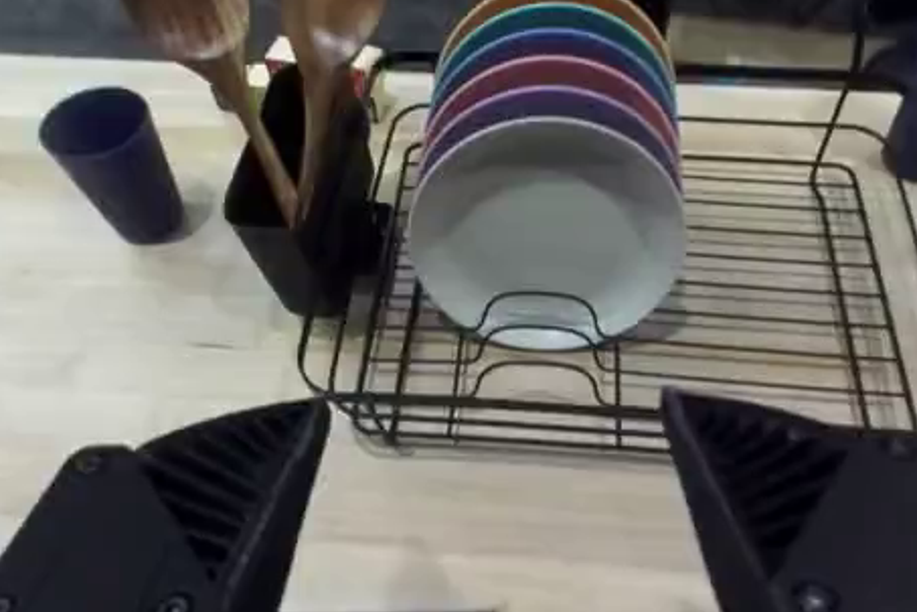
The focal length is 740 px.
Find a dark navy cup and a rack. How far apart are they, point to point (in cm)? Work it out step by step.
Dark navy cup: pixel (122, 195), depth ≈ 53.5 cm
Rack: pixel (810, 319), depth ≈ 53.9 cm
Offset in the image plane ≈ 50.7 cm
Depth offset = 53.9 - 53.5 = 0.4 cm
Distance = √(offset in the image plane² + depth offset²) = √(50.7² + 0.4²) = 50.7 cm
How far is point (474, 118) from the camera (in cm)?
43.4
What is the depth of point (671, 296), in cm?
55.1
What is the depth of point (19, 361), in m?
0.533
